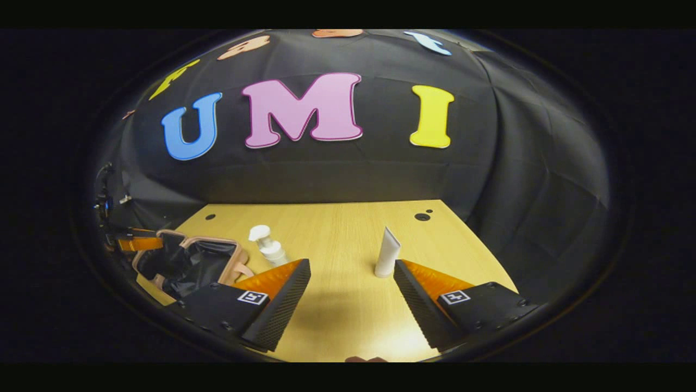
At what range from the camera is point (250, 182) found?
535 mm

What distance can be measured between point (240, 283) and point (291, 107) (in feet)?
1.583

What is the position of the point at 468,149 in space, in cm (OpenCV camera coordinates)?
(47.4, -27.0, 46.2)

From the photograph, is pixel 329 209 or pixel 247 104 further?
pixel 329 209

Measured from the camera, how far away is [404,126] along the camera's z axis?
0.426m

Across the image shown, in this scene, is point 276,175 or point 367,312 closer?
point 367,312

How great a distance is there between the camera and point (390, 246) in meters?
0.280

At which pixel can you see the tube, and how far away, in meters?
(387,254), 0.290 meters

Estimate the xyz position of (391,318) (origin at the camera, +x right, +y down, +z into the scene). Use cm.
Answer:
(8.2, 23.5, 23.3)

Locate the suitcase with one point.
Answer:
(187, 262)

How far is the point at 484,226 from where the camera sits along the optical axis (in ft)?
1.981

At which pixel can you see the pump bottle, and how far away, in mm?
(267, 245), 261 mm

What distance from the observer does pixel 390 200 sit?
0.636 meters

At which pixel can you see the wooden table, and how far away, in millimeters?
(337, 228), 491 millimeters

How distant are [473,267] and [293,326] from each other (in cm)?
46.0

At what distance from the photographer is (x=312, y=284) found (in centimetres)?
31.6

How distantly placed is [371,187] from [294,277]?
0.516 metres

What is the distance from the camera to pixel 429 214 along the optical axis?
0.553 meters

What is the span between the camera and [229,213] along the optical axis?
0.569m

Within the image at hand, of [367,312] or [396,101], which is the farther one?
[396,101]

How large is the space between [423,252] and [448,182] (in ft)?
1.235
